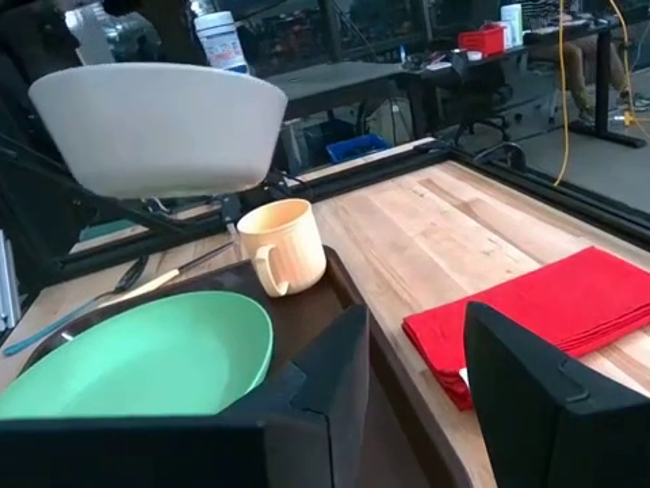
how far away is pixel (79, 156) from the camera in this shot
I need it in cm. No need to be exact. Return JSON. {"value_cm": 29}
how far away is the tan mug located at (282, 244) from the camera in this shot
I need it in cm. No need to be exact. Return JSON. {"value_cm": 48}
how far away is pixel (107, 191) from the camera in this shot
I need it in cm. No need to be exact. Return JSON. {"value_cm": 31}
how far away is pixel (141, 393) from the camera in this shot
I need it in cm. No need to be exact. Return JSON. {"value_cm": 43}
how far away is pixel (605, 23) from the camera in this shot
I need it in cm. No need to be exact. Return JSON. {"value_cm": 237}
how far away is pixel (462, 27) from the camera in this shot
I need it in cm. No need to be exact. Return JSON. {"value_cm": 255}
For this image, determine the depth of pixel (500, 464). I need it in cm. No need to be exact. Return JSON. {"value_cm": 8}
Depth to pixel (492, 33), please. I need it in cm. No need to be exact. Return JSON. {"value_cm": 229}
